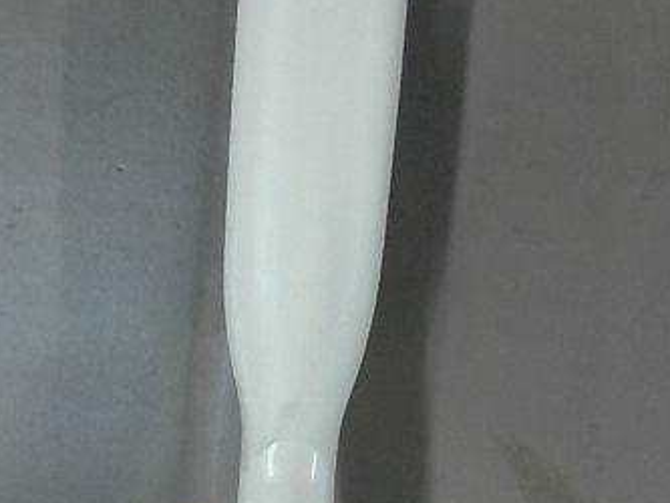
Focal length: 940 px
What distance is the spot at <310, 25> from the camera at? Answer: 18.8 cm.
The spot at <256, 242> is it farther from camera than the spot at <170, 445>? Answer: No.
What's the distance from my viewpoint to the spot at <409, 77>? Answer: 23.7 cm.
